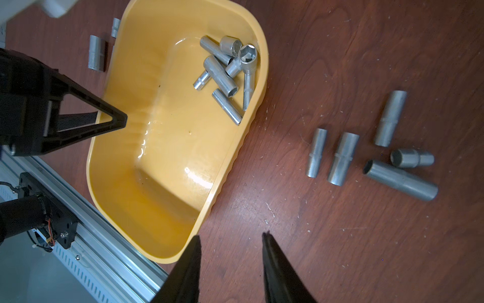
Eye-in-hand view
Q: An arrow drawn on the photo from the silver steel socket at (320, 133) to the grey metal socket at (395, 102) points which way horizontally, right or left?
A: Right
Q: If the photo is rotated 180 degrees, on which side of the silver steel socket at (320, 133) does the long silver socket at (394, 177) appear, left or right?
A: Left
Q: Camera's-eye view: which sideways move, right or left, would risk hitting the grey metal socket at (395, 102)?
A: Right
